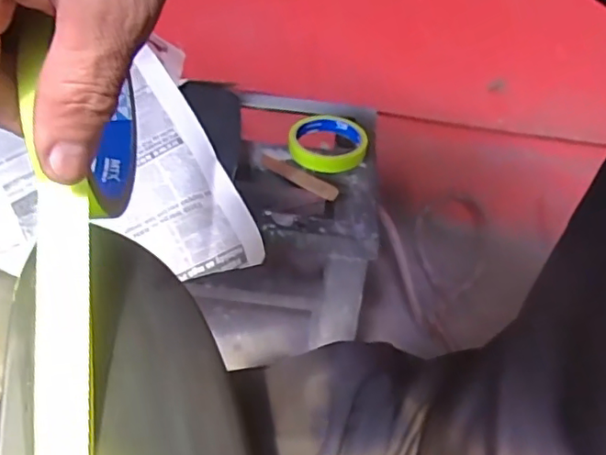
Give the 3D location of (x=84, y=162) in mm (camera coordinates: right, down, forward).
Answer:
(-77, -23, 205)

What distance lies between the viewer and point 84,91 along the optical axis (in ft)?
0.619

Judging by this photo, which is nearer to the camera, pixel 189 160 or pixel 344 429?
pixel 344 429

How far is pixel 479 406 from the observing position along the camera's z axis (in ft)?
0.970

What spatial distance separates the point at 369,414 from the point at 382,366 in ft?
0.152

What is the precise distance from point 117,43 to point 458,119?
0.851 metres

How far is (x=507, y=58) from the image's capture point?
0.891 m

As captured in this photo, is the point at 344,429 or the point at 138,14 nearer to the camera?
the point at 138,14

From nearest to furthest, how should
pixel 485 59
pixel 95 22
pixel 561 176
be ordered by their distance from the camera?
pixel 95 22 < pixel 485 59 < pixel 561 176

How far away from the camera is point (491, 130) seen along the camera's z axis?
984mm

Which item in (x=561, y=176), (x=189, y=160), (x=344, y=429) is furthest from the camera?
(x=561, y=176)

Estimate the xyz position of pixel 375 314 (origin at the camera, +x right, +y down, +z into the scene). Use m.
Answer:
(0.118, 0.141, 0.940)

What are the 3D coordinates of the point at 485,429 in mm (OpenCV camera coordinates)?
(90, 100, 286)

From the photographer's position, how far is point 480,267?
98.4 centimetres

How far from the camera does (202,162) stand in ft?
1.915

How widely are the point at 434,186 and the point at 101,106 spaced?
34.76 inches

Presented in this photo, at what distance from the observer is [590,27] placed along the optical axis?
34.18 inches

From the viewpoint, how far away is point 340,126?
2.311 ft

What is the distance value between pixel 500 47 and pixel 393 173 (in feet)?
0.852

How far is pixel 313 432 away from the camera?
38.3cm

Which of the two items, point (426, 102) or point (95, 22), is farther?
point (426, 102)

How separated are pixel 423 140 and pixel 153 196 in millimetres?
552

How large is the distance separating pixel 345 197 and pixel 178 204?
18.7cm
